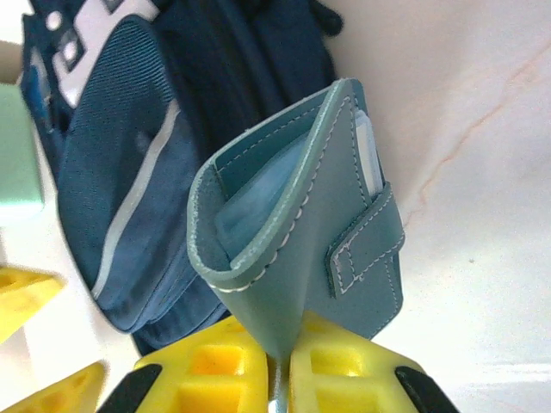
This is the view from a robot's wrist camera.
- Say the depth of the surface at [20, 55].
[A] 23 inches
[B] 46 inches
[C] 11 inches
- [A]
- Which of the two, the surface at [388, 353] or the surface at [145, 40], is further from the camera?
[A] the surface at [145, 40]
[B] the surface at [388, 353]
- [A]
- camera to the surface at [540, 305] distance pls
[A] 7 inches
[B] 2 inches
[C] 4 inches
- [A]
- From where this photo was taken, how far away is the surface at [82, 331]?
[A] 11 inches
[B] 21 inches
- [B]
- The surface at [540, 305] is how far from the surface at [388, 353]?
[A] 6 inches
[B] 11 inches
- [A]
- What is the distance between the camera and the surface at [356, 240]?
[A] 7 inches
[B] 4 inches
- [B]
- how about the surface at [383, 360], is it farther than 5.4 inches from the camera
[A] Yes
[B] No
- [B]
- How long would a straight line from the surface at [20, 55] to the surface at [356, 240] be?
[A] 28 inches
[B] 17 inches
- [A]
